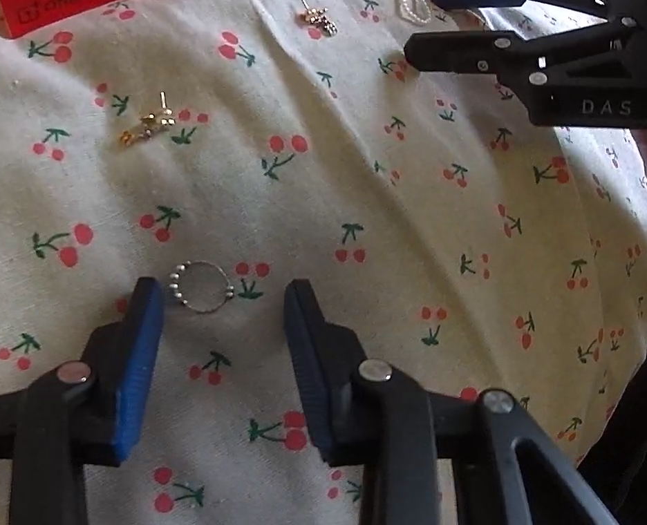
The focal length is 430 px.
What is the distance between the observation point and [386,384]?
3.16 inches

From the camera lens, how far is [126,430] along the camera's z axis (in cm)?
6.8

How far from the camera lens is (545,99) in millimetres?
126

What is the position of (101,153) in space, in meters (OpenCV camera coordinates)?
(-0.066, -0.032, 0.112)

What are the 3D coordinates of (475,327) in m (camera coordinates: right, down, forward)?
(0.055, 0.024, 0.144)

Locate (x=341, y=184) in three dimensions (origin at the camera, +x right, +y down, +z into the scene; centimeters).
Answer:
(0.6, -2.5, 13.9)

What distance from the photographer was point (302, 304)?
106 millimetres

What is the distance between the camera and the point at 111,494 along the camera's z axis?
90 millimetres

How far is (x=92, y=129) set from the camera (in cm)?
11.2

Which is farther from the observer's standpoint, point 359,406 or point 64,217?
point 64,217

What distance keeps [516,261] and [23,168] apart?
17.7 cm

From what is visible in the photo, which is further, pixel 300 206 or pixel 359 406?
pixel 300 206

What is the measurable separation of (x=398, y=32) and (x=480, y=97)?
48 millimetres

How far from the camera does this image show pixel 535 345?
0.153 metres

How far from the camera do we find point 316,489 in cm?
11.5

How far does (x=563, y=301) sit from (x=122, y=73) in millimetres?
191

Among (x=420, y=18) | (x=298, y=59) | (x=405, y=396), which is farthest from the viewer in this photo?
(x=420, y=18)

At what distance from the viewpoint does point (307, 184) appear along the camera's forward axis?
5.31 inches

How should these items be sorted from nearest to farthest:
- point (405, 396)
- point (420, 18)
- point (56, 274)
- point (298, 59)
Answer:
point (405, 396) → point (56, 274) → point (298, 59) → point (420, 18)

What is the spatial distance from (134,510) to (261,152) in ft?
0.374

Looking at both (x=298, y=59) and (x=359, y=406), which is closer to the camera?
(x=359, y=406)

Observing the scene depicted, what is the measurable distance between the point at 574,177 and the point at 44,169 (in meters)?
0.217

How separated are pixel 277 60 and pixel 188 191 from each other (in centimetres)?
6.1
